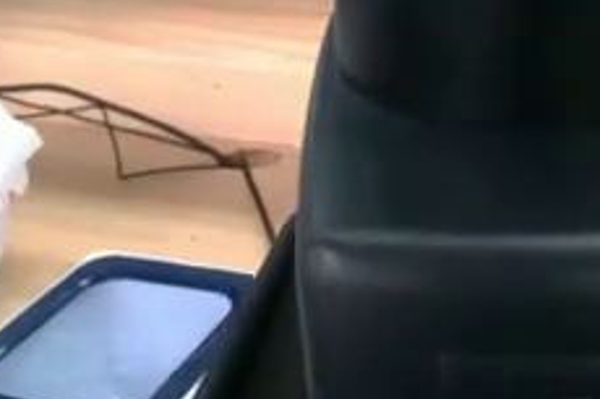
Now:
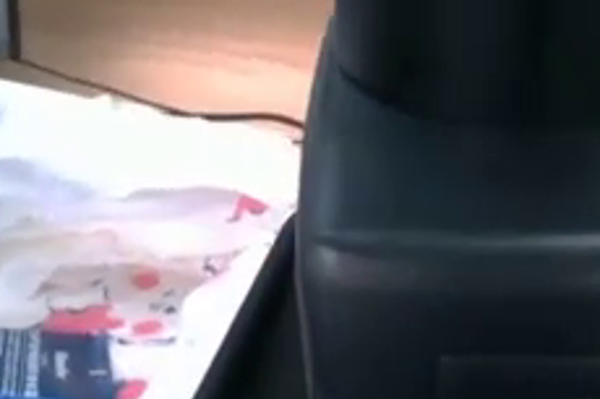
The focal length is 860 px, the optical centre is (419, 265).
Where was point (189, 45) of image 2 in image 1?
out of view
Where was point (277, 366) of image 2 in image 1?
on the gripper
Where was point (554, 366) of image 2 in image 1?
on the gripper
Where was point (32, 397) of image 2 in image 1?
out of view
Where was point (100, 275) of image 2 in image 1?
out of view
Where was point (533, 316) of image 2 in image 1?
on the gripper
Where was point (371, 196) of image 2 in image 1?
on the gripper
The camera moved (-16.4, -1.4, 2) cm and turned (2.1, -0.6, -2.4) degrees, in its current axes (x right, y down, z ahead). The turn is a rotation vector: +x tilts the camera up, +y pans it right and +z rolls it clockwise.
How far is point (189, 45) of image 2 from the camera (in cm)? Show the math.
Same point in image 1: out of view, so can't triangulate
Estimated depth ≈ 73.9 cm
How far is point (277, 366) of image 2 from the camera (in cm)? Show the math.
Same point in image 1: it moves with the camera, so can't triangulate
Estimated depth ≈ 9.3 cm
